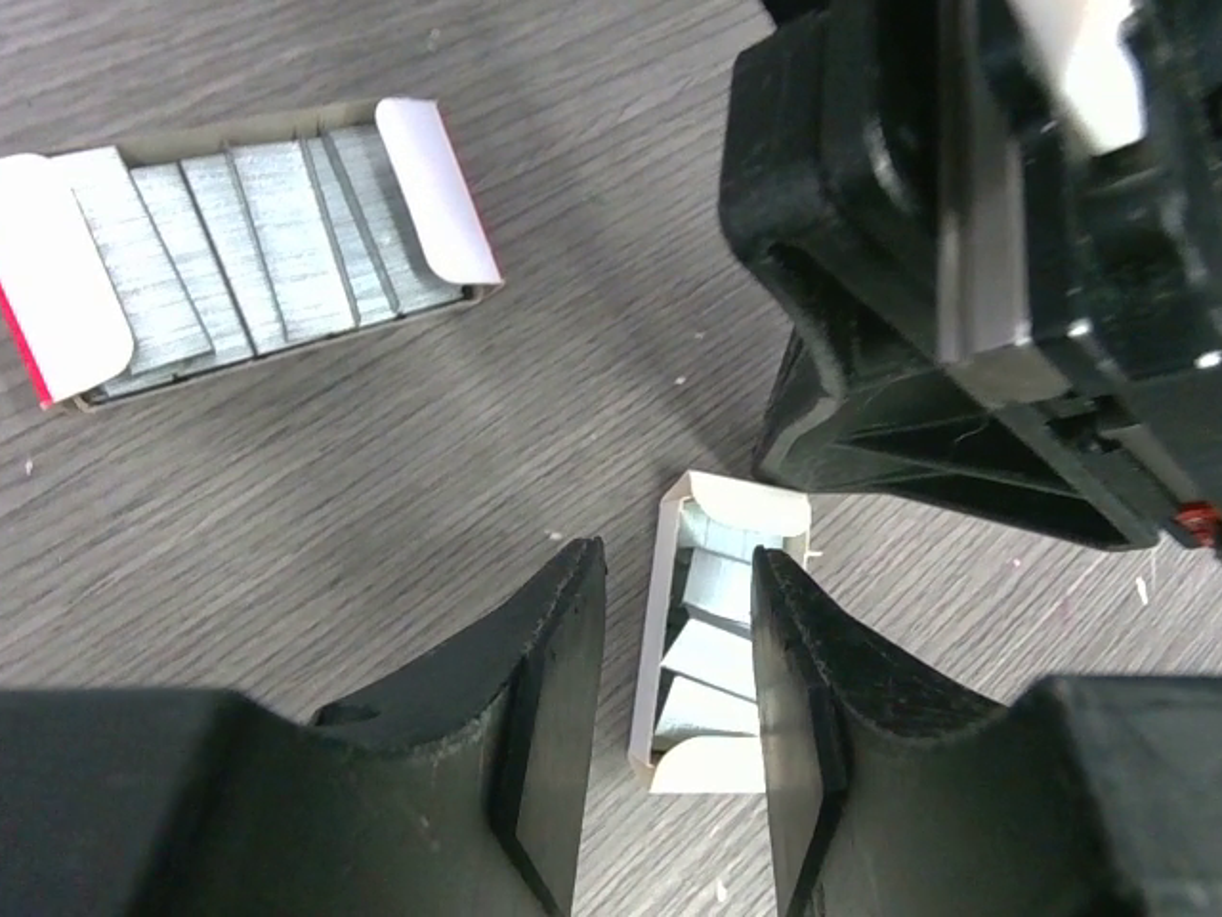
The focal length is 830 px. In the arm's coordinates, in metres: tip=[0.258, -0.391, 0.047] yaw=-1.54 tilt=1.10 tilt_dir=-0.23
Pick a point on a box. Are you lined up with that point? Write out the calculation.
Box: pixel (726, 516)
Spot straight below the gripper: (616, 568)
Gap right in the image: about 0.018 m
Gap up in the image: about 0.010 m
Image right, in the arm's axes = (cos(yaw), sin(yaw)) = (cos(-1.54), sin(-1.54)) = (0.031, -1.000)
Image up, in the arm's axes = (-sin(yaw), cos(yaw)) = (1.000, 0.031)
Move = gap right * image right + gap up * image up = 0.018 * (0.031, -1.000) + 0.010 * (1.000, 0.031) = (0.011, -0.018) m
New position = tip + move = (0.258, -0.391) + (0.011, -0.018) = (0.269, -0.409) m
Length of the move = sqrt(0.011^2 + (-0.018)^2) = 0.021 m
Lined up (within 0.02 m)? 0.021 >= 0.02, so no
